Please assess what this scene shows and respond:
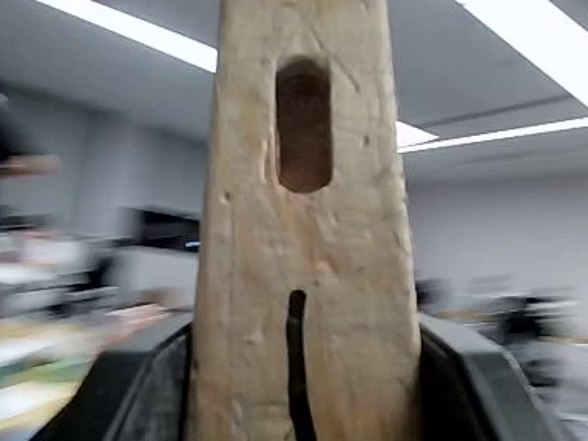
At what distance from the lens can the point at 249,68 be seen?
0.302 feet

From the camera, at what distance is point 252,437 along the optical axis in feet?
0.222

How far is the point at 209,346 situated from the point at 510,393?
0.045m

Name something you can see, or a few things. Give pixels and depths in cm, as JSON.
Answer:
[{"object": "loose wooden leg", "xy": [301, 264], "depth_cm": 7.8}]

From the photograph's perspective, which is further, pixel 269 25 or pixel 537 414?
pixel 269 25

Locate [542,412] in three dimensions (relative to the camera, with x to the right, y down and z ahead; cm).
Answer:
(3.2, 2.4, 5.7)

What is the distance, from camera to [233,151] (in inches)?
3.36

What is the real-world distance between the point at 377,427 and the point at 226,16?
81 mm

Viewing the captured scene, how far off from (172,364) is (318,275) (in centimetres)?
2.7

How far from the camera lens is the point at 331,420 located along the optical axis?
67 millimetres

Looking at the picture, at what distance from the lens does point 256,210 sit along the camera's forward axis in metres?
0.081

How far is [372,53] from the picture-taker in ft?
0.305

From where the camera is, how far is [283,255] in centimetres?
7.8

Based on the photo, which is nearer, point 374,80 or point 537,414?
point 537,414

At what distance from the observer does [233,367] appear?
0.234 ft

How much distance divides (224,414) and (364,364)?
0.91 inches

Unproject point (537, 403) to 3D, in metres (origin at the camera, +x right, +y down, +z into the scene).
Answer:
(0.032, 0.024, 0.058)

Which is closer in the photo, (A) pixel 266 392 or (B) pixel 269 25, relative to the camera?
(A) pixel 266 392
